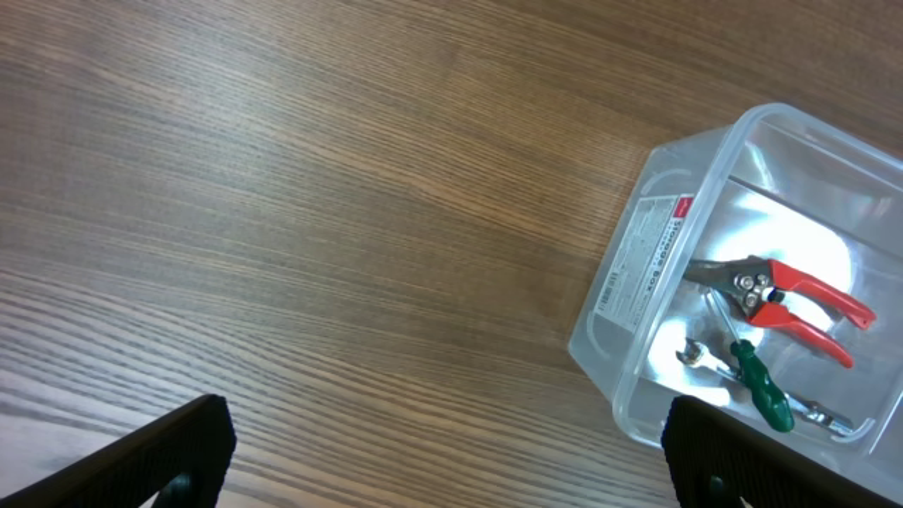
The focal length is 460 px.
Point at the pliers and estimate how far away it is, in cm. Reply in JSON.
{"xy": [754, 280], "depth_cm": 33.1}
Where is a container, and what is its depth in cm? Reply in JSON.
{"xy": [769, 188], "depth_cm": 33.6}
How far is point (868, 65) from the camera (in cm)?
33.3
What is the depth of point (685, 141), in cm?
29.6
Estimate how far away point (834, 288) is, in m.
0.346
